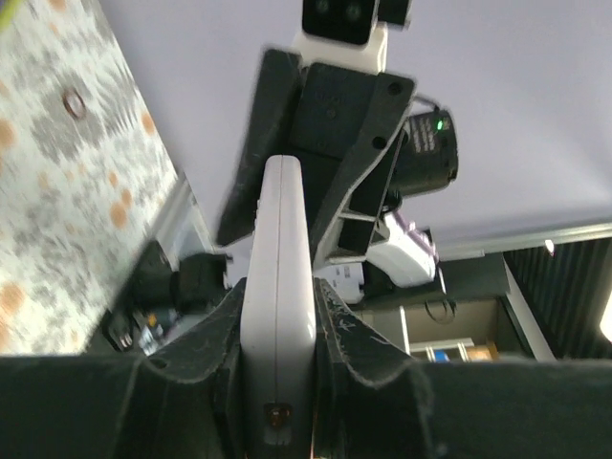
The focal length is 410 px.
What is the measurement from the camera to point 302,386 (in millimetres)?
86

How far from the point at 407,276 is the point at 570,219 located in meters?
0.571

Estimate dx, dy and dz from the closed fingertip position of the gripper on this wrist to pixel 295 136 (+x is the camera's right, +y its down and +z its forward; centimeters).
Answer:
(0.1, -7.3, 8.5)

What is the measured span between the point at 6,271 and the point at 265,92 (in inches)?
13.71

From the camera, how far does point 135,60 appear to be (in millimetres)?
713

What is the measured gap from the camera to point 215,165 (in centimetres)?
83.9

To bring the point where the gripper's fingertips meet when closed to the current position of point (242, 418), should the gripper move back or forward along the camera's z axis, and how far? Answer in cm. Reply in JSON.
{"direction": "back", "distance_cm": 6.4}

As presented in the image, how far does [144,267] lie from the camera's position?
24.88 inches

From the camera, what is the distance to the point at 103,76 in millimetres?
617

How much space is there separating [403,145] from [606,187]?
76.7 centimetres

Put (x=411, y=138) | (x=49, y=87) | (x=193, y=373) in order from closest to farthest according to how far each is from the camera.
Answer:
(x=193, y=373), (x=411, y=138), (x=49, y=87)

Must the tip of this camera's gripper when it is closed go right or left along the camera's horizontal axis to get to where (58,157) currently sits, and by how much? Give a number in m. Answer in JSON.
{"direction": "left", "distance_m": 0.297}

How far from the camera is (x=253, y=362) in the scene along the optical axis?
84mm

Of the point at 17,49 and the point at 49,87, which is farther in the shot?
the point at 49,87

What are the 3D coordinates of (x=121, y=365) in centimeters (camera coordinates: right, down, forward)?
(-1.8, 1.3, 3.9)

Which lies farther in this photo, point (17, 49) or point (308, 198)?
point (17, 49)

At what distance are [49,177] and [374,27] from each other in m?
0.421

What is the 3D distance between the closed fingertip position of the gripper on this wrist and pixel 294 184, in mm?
39

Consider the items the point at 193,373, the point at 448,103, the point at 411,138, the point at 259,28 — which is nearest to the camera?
the point at 193,373

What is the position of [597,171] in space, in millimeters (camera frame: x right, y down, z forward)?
(573, -114, 822)

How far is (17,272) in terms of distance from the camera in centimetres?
40.9

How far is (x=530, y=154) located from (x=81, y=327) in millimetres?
814

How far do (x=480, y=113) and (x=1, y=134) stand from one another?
2.386 ft

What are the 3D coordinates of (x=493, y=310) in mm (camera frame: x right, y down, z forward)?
(1970, 849, 4354)

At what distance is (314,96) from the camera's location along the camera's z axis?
0.762 feet

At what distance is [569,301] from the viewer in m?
3.769

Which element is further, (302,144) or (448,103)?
(448,103)
